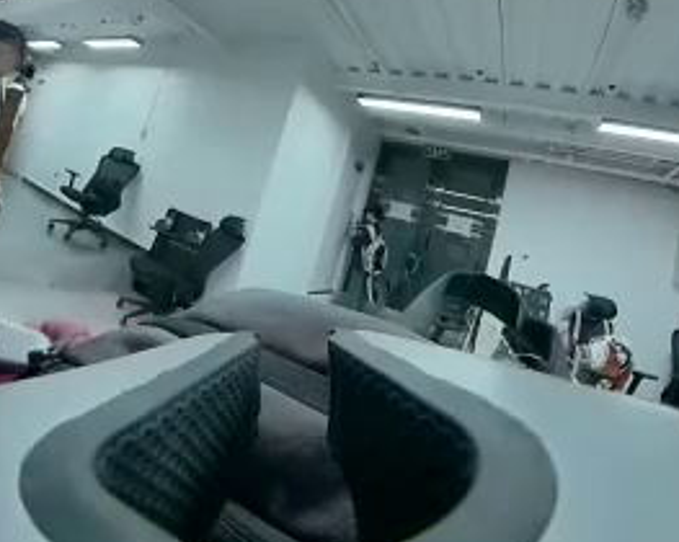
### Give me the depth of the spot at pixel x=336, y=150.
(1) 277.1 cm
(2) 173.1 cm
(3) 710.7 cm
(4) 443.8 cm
4

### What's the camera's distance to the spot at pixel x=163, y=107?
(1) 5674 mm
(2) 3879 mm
2

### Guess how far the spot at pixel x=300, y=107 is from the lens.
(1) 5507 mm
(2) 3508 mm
2

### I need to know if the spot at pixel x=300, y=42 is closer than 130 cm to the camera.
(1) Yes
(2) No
2

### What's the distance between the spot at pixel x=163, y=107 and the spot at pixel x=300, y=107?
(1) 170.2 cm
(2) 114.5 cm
1

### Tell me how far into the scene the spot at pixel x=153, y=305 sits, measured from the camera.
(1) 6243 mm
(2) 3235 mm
2

